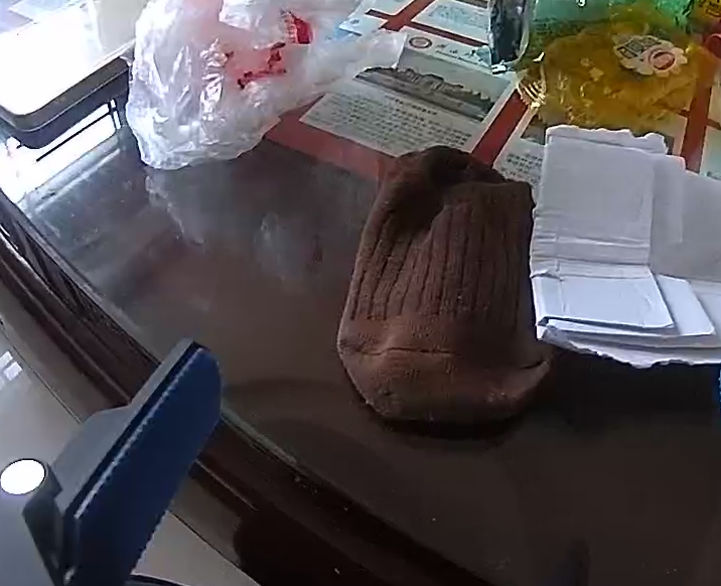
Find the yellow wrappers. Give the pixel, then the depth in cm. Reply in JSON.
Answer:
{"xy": [615, 75], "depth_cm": 23.6}

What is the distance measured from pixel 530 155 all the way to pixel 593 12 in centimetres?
10.0

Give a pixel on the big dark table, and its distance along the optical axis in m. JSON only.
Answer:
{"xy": [618, 527], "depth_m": 0.151}

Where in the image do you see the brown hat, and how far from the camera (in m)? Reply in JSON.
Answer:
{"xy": [443, 295], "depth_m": 0.176}

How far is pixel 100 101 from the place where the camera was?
26.5cm

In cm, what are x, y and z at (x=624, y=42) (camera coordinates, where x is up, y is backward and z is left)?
(11.2, -24.7, -11.9)

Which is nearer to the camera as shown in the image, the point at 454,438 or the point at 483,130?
the point at 454,438

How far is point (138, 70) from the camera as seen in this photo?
215 mm

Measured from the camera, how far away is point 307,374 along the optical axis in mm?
184

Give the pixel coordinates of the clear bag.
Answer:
(258, 32)

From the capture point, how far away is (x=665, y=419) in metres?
0.169

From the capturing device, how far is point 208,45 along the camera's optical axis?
214 mm

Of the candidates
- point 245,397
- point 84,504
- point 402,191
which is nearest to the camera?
point 84,504

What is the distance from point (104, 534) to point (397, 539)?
9.5 cm

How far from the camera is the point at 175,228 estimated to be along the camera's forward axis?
0.218 metres

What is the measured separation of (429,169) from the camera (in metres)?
0.202

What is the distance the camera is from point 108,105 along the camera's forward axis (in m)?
0.263

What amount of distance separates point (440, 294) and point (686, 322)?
0.073m

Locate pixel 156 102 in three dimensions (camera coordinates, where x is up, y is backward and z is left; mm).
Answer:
(64, -207, 75)

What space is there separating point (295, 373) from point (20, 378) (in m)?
0.971

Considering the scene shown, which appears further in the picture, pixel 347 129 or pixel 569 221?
pixel 347 129
